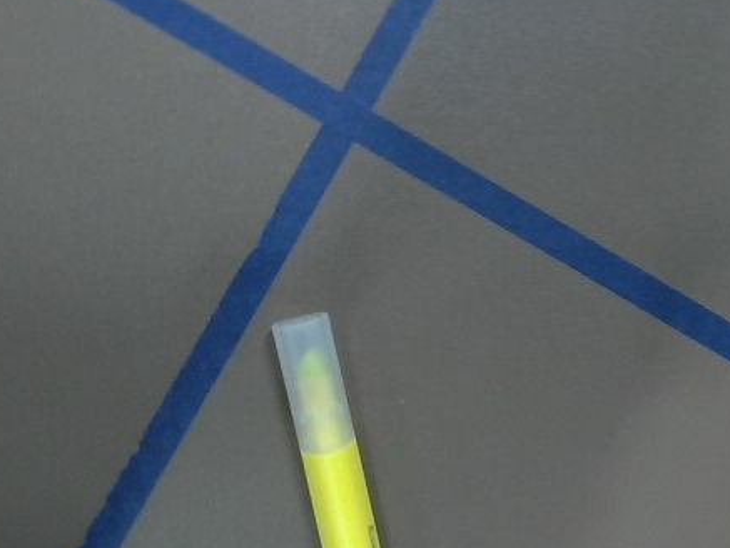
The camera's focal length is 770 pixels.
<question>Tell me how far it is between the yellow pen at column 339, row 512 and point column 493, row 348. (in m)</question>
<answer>roughly 0.063 m</answer>
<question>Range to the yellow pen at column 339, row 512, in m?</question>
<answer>It's roughly 0.210 m from the lens.</answer>
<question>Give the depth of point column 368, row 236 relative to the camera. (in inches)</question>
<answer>Somewhere near 8.5 in.</answer>
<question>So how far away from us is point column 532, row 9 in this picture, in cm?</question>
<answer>I'd estimate 21.8 cm.</answer>
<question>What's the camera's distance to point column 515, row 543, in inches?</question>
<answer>Around 9.0 in.</answer>
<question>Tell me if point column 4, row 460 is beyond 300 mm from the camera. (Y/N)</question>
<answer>N.</answer>
